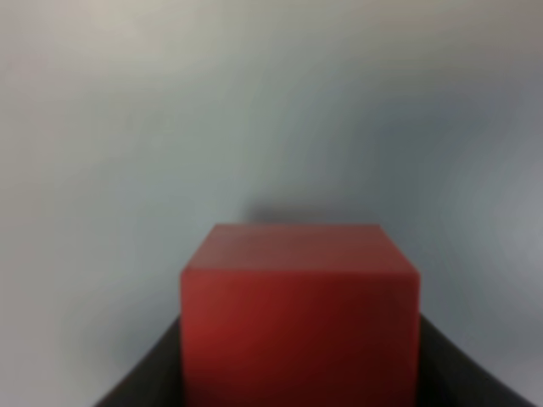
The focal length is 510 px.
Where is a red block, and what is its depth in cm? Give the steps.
Pixel: (300, 314)
Edges: (181, 315), (418, 315)
Span in pixels = 418 - 181 = 237 px
Real span ≈ 4.4 cm
Depth = focal length * real span / span in pixels = 510 * 4.4 / 237 = 9.5 cm
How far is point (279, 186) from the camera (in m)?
0.154
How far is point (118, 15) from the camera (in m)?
0.134
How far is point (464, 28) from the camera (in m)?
0.145
